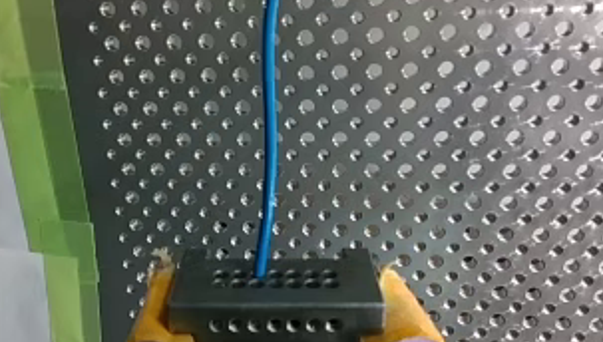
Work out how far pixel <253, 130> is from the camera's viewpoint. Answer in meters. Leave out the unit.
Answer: 0.375
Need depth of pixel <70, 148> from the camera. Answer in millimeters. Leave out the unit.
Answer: 393
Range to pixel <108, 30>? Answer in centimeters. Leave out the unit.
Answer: 36.8
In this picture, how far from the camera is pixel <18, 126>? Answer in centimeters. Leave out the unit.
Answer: 39.3
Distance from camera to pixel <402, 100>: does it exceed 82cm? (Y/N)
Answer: N.
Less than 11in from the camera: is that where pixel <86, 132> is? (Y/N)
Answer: N.
